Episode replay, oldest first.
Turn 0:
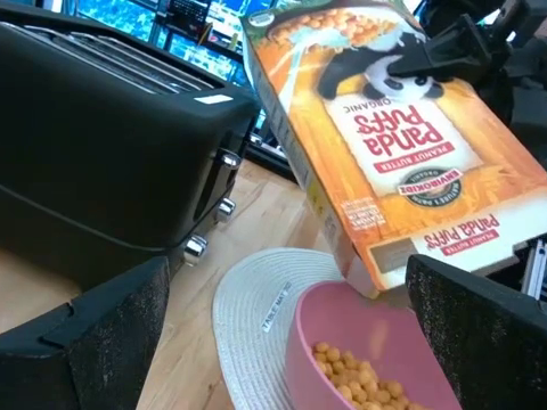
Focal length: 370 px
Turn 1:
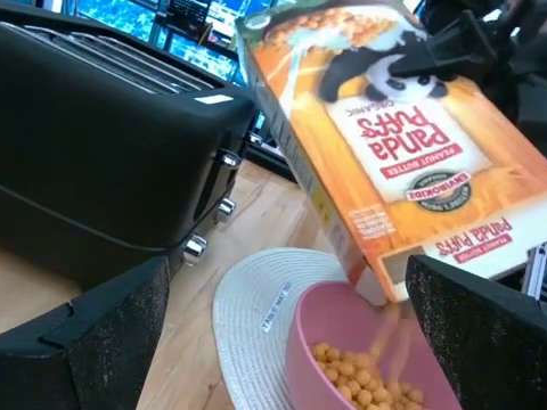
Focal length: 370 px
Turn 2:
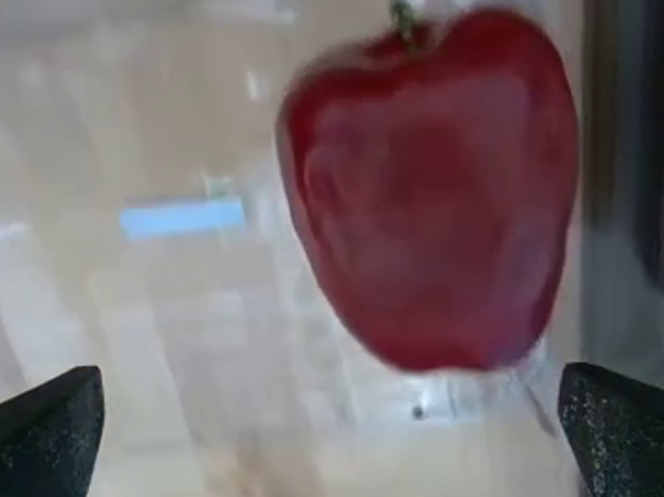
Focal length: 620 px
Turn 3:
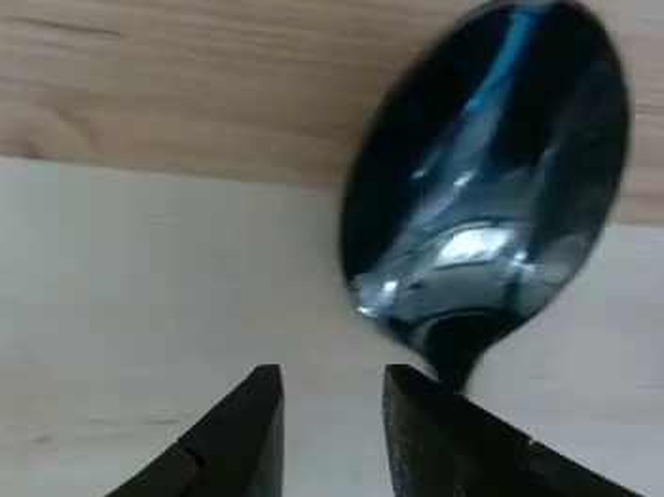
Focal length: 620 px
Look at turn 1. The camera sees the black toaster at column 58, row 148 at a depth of 9.7 inches.
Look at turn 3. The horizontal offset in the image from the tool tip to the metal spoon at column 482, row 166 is 0.9 inches right.
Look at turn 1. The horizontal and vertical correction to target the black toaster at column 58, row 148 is 5.6 inches left and 0.4 inches up.
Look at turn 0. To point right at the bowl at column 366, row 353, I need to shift 3.4 inches right and 6.9 inches down.
